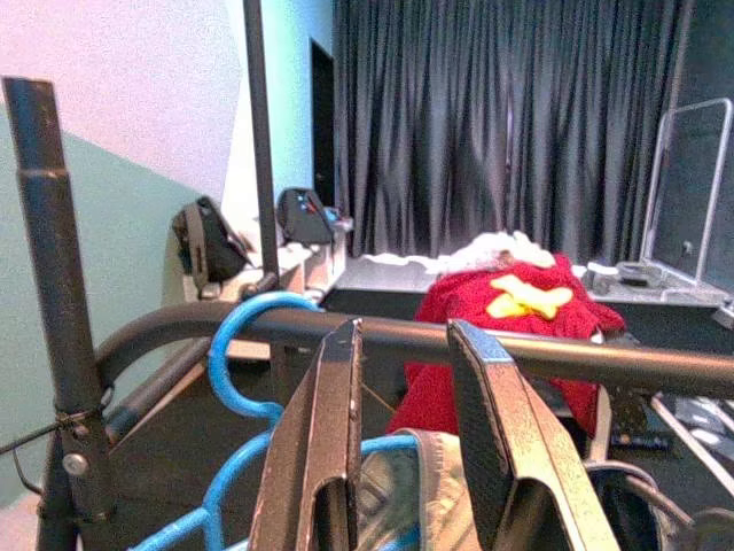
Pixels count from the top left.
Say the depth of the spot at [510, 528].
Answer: 7.1cm
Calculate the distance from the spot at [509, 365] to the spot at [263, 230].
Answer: 61.0cm
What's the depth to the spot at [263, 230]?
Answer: 66.6cm
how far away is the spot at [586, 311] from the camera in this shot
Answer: 128.6cm
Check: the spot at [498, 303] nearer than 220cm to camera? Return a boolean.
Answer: true
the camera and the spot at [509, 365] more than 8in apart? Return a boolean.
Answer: false
